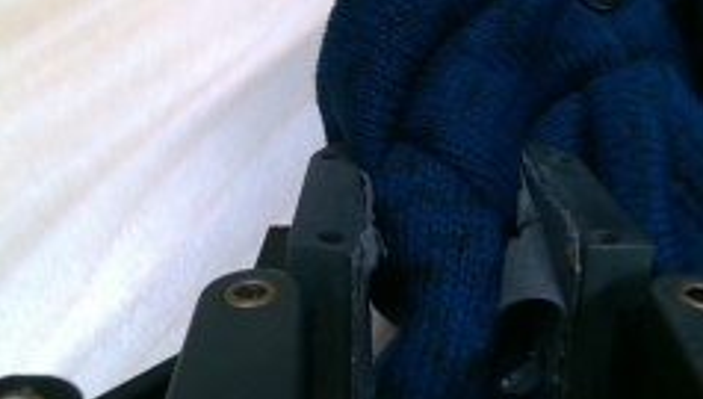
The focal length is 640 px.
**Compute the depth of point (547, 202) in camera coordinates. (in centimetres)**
That's 8.4 centimeters.

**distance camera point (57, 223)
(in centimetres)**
Roughly 14.0 centimeters.

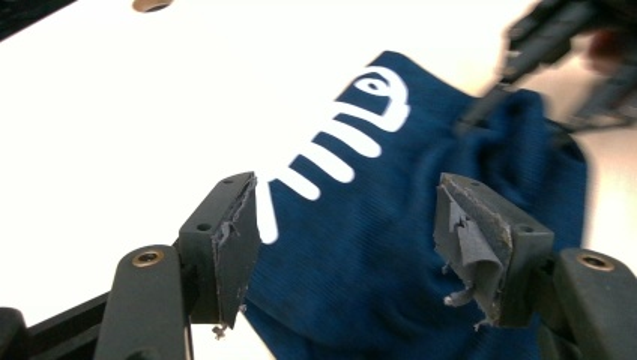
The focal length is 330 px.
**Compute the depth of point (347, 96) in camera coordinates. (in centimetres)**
That's 22.1 centimeters.

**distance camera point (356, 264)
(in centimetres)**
Roughly 17.2 centimeters.

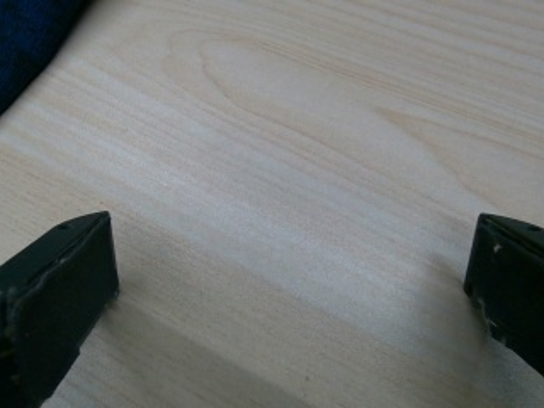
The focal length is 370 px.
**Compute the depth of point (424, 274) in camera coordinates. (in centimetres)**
That's 10.5 centimeters.

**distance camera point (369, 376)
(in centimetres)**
Roughly 9.3 centimeters.

